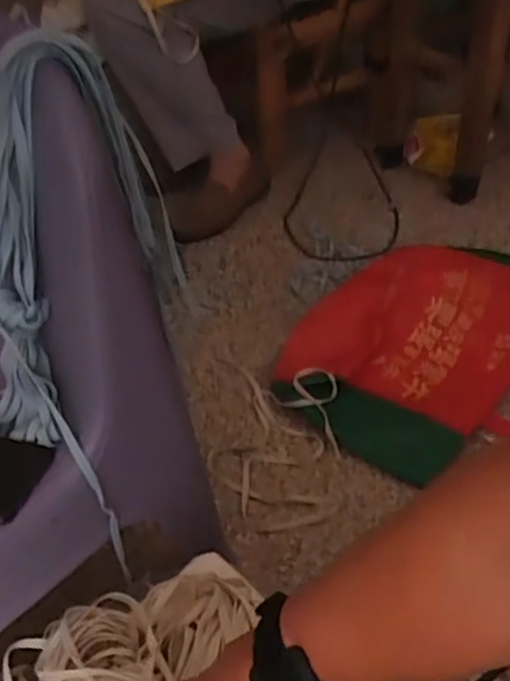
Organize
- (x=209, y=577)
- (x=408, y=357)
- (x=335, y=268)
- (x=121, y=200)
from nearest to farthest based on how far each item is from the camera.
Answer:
(x=121, y=200) < (x=209, y=577) < (x=408, y=357) < (x=335, y=268)

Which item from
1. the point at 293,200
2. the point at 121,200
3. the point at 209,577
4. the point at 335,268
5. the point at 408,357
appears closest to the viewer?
the point at 121,200

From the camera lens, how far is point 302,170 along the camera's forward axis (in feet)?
4.61

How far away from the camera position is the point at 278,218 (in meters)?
1.37

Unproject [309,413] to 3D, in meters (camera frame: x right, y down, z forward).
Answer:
(0.074, 0.100, 0.970)

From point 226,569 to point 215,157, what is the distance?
3.103ft

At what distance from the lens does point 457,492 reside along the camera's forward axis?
1.036ft

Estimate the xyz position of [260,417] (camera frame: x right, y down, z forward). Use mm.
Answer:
(7, 109, 1008)

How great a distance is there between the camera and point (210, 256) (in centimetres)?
132.9

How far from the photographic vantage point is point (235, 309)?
1189mm

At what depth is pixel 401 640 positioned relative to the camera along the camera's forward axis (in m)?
0.33

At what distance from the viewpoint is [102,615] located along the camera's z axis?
1.950 feet

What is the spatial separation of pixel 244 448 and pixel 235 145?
2.232 feet

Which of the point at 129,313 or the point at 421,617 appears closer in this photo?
the point at 421,617

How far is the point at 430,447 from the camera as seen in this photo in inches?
36.04

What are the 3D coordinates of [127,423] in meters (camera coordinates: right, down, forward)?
(-0.108, 0.070, 0.600)

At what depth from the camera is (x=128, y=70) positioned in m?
1.34

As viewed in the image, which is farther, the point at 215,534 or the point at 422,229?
the point at 422,229

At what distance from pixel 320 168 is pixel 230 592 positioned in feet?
3.17

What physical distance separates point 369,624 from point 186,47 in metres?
1.12

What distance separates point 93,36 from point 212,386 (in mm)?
736

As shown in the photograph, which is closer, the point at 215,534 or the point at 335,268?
the point at 215,534

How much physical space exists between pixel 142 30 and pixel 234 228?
0.39m
